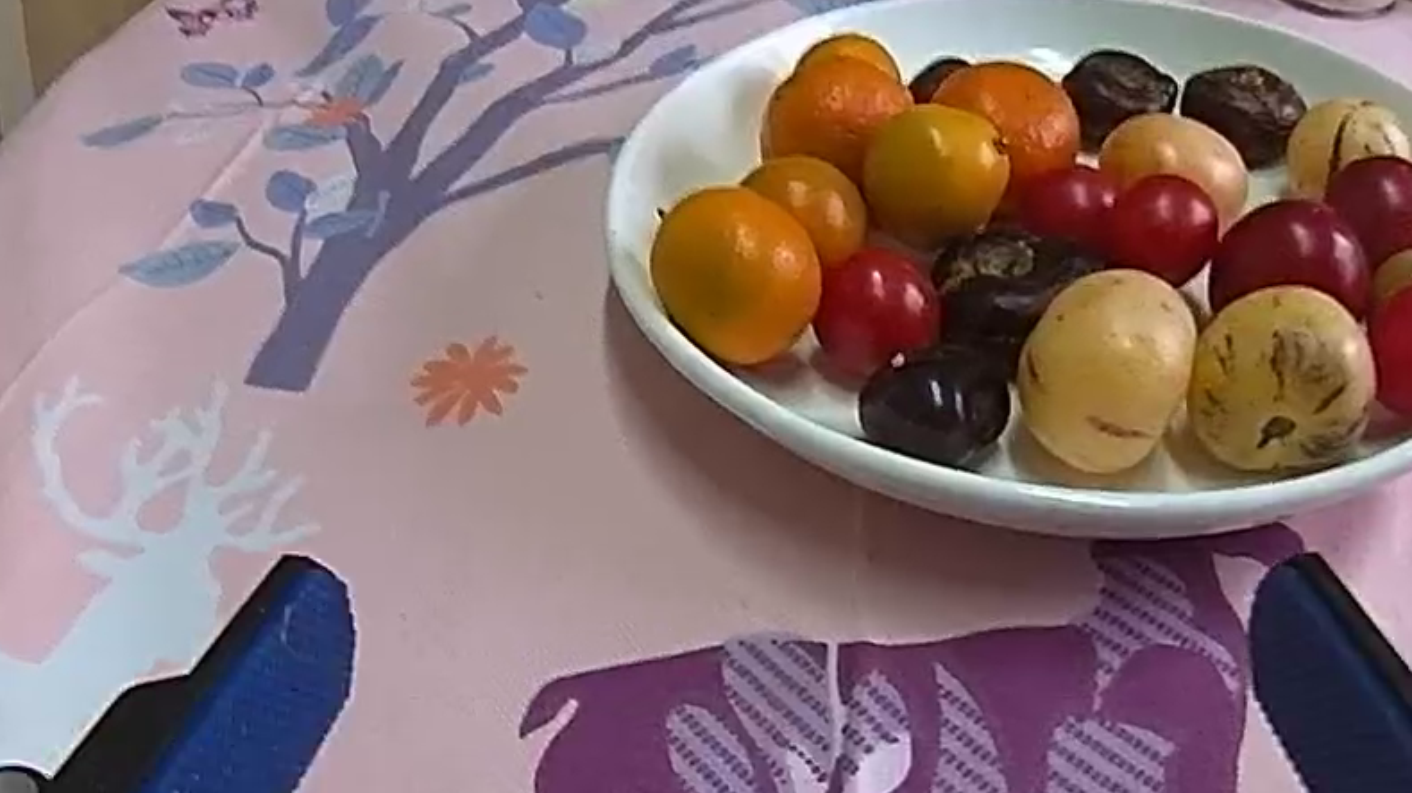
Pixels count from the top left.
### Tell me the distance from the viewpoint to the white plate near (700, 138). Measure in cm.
About 32.8 cm

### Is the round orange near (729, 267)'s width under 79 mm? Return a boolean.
True

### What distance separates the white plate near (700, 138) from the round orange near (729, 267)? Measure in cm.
About 10.0 cm

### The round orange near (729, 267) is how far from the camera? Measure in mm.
About 237 mm

